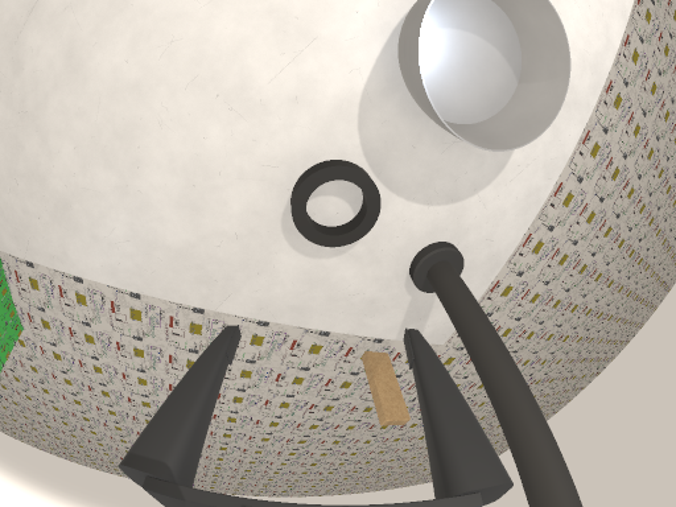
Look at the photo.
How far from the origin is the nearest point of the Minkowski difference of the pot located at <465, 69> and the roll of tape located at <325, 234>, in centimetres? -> approx. 10.0 cm
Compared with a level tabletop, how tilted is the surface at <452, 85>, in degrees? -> approx. 0°
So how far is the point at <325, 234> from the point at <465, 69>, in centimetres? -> approx. 27.7 cm
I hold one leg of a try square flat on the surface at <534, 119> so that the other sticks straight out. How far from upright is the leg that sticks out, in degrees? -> approx. 87°
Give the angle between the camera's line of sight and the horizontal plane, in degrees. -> approx. 54°
